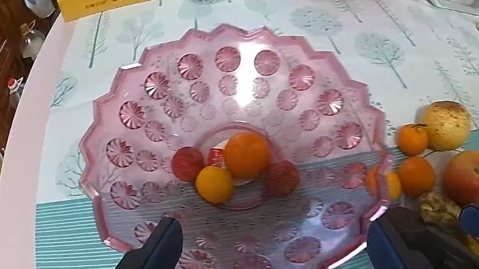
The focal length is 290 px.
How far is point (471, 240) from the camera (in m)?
0.252
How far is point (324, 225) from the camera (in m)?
0.237
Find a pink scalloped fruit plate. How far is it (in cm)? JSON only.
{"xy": [201, 88], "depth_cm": 31.1}
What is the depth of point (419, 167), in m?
0.284
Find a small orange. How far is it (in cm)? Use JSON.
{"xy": [414, 170], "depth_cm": 28.4}
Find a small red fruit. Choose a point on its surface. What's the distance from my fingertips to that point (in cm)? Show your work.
Where the fingertips would meet: at (270, 222), depth: about 13.1 cm
Small red fruit: at (188, 162), depth: about 26.0 cm
Ahead = object depth - fingertip depth = 26.0 - 13.1 = 12.9 cm
Right of the fingertips: about -7.7 cm
Down from the fingertips: about -2.1 cm
Total distance = sqrt(ahead^2 + right^2 + down^2) = sqrt(12.9^2 + (-7.7)^2 + (-2.1)^2) = 15.2 cm
